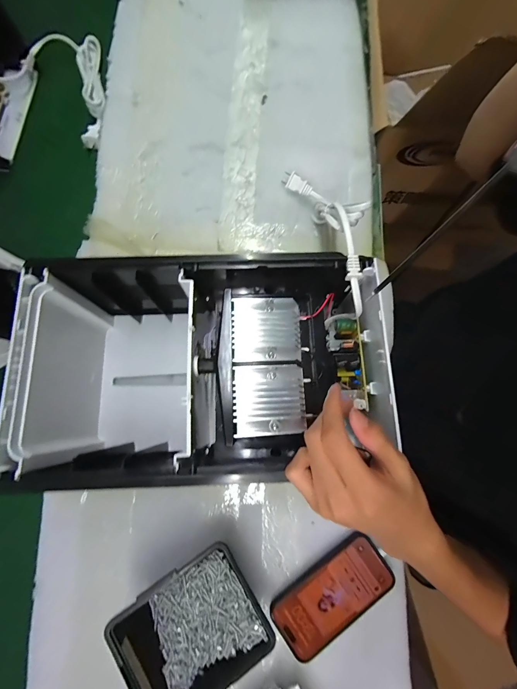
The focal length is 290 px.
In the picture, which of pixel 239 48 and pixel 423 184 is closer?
pixel 239 48

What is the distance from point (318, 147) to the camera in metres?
0.465

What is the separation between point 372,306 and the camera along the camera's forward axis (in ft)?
1.003

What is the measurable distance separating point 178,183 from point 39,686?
2.101 ft

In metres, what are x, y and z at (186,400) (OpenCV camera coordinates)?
(-0.065, 0.052, 0.261)

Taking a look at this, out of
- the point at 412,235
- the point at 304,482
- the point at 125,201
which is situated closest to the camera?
the point at 304,482

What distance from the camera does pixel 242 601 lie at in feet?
1.037

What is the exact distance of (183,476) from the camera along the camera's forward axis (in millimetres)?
237

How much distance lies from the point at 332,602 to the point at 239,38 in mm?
869

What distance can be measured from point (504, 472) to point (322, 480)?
0.185 m

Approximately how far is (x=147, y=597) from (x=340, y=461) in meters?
0.275

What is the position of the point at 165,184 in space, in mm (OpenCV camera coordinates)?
(-143, -245, 450)

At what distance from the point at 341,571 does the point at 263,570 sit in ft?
0.311

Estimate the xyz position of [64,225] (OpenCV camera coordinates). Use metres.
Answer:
(-0.299, -0.182, 0.449)

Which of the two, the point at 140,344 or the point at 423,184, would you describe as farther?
the point at 423,184

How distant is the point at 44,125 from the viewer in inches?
19.39

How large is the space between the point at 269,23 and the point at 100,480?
0.755 m

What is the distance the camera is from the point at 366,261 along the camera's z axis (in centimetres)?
28.4

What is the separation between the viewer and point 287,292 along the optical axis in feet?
1.063

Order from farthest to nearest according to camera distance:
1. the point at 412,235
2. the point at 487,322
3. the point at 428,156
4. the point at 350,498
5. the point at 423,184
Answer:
the point at 412,235 > the point at 423,184 > the point at 428,156 > the point at 487,322 > the point at 350,498

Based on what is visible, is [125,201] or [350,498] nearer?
[350,498]

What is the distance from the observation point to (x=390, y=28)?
76.8 cm

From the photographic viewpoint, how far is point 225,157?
0.465 metres
